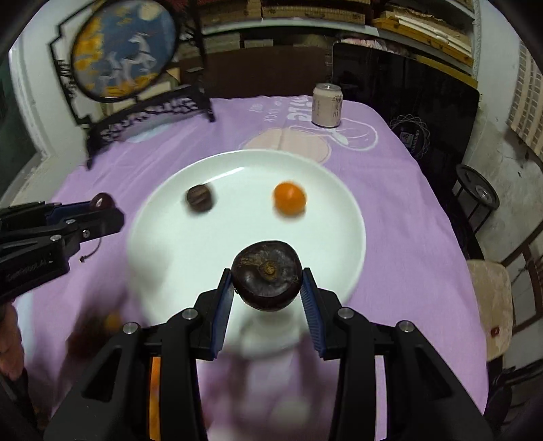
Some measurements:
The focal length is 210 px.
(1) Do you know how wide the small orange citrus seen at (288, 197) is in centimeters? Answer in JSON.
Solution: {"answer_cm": 3.7}
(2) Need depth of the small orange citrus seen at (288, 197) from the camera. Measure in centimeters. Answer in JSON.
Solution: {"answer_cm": 22.4}
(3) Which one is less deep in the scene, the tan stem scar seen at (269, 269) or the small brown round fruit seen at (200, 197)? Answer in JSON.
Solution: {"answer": "tan stem scar"}
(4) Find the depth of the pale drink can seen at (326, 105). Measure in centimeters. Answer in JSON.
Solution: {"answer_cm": 36.5}
